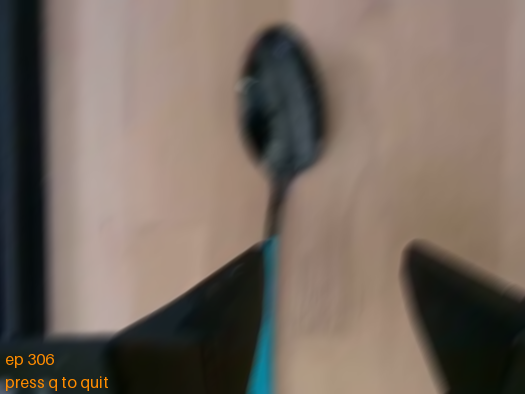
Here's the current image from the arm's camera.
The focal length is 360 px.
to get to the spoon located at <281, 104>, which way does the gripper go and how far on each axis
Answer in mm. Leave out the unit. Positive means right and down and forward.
[-23, -43, +55]
